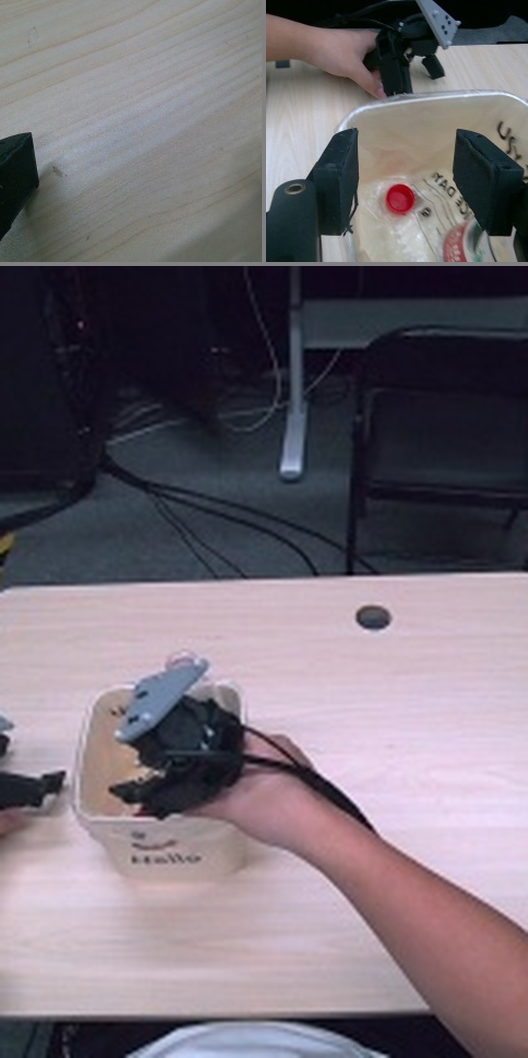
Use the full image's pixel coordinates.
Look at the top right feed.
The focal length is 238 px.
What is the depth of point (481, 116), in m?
0.207
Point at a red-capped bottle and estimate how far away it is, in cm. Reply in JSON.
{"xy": [399, 199], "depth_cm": 26.8}
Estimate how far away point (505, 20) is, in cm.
129.8
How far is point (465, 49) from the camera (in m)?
0.445
